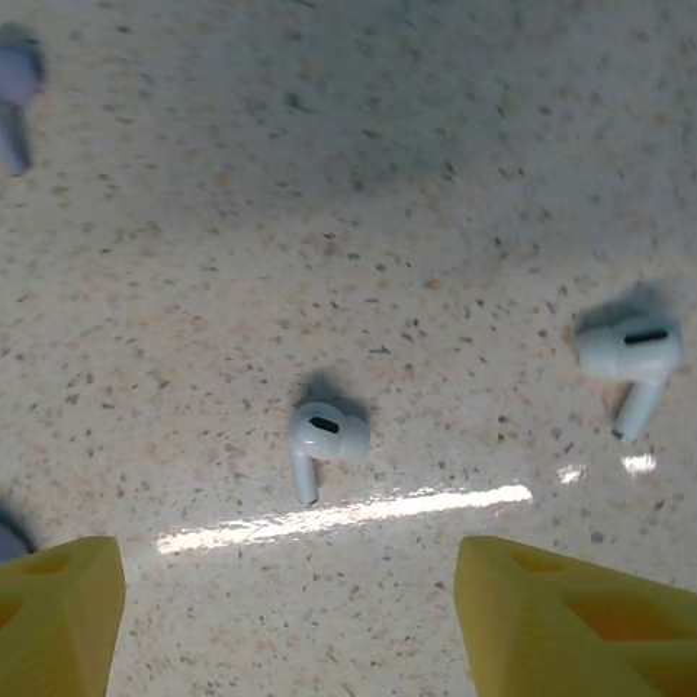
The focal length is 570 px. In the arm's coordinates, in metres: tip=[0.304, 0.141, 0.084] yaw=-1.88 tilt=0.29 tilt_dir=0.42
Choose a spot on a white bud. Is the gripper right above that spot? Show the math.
White bud: pixel (324, 440)
Spot straight below the gripper: (332, 430)
Offset right in the image: about -0.002 m
Offset up in the image: about -0.002 m
Image right, in the arm's axes = (cos(yaw), sin(yaw)) = (cos(-1.88), sin(-1.88)) = (-0.304, -0.953)
Image up, in the arm's axes = (-sin(yaw), cos(yaw)) = (0.953, -0.304)
Move = offset right * image right + offset up * image up = -0.002 * (-0.304, -0.953) + (-0.002) * (0.953, -0.304) = (-0.001, 0.003) m
New position = tip + move = (0.304, 0.141) + (-0.001, 0.003) = (0.303, 0.144) m
Length of the move = sqrt((-0.001)^2 + 0.003^2) = 0.003 m
Lined up (within 0.02 m)? 0.003 < 0.02, so yes
